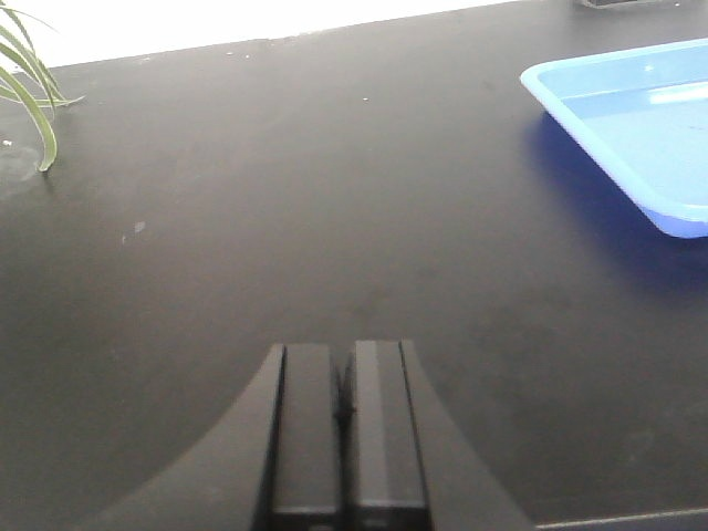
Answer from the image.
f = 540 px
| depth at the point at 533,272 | 31.7 cm. |
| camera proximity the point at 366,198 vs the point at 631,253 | The point at 631,253. |
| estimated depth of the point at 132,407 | 27.5 cm. |
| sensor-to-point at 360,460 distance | 7.9 cm. |
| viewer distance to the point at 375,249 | 35.6 cm. |
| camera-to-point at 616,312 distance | 28.4 cm. |
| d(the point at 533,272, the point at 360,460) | 26.1 cm. |
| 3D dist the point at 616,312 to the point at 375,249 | 14.3 cm. |
